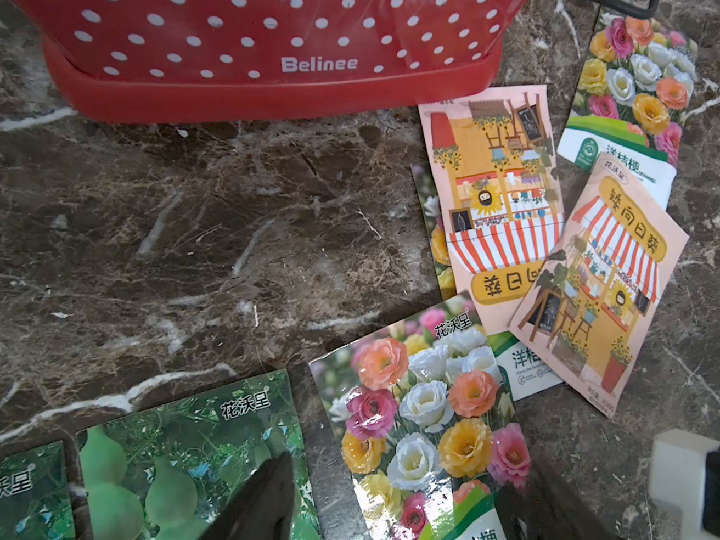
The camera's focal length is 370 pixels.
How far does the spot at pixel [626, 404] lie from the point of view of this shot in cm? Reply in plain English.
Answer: The camera is separated from the spot at pixel [626, 404] by 26.8 centimeters.
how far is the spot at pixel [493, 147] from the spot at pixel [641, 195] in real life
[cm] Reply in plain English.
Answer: As the crow flies, the spot at pixel [641, 195] to the spot at pixel [493, 147] is 14.2 centimeters.
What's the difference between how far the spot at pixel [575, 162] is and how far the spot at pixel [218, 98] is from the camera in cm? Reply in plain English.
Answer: Taking the spot at pixel [218, 98] as the reference, the spot at pixel [575, 162] is farther away by 6.8 centimeters.
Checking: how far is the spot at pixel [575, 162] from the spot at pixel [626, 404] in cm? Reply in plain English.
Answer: From the spot at pixel [575, 162] to the spot at pixel [626, 404] it is 18.9 centimeters.
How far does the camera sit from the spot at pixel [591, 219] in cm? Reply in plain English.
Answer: Judging by eye, the spot at pixel [591, 219] is 27.1 centimeters from the camera.
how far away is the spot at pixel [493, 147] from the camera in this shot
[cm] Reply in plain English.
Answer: The spot at pixel [493, 147] lies at roughly 27.3 centimeters from the camera.
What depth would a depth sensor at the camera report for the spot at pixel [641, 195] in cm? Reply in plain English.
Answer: From the viewpoint of this photo, the spot at pixel [641, 195] is 28.9 centimeters away.
